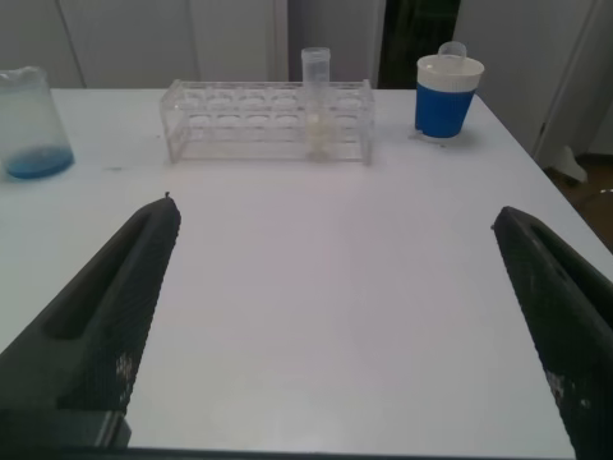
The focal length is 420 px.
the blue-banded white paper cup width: 3 inches
